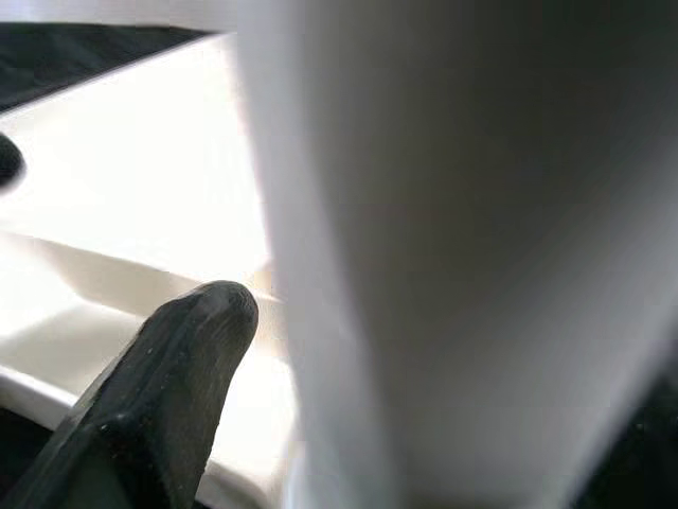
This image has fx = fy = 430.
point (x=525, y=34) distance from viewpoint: 9.0 centimeters
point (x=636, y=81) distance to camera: 10.5 centimeters
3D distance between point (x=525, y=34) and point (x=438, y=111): 2.4 centimeters
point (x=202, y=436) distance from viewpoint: 7.5 centimeters
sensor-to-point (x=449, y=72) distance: 8.6 centimeters
